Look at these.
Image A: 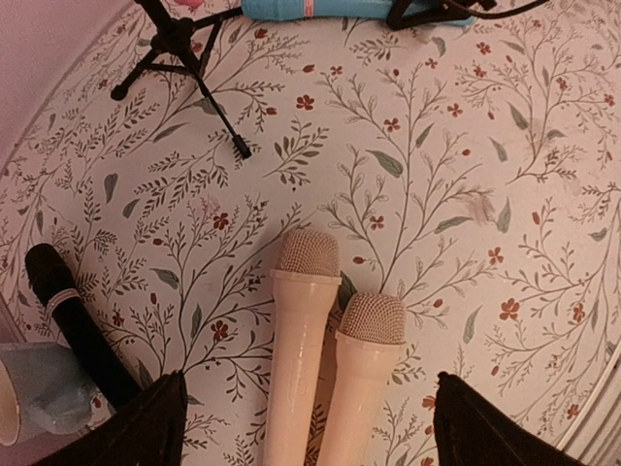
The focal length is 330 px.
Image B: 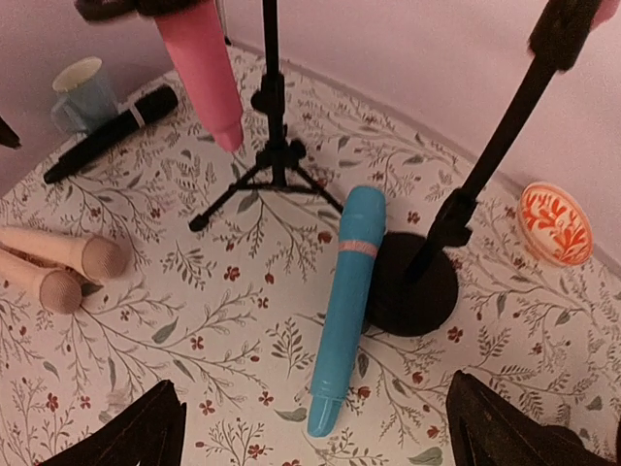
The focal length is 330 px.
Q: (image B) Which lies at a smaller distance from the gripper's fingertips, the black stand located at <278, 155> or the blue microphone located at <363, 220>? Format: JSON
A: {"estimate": "blue microphone"}
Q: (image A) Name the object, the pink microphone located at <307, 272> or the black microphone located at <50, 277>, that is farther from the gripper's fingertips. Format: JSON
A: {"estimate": "black microphone"}
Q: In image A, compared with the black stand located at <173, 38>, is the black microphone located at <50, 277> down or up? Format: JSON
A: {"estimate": "down"}
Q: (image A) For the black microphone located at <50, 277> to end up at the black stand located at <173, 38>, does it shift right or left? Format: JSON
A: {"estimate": "right"}
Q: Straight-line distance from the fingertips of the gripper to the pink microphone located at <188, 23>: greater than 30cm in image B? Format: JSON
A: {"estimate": false}
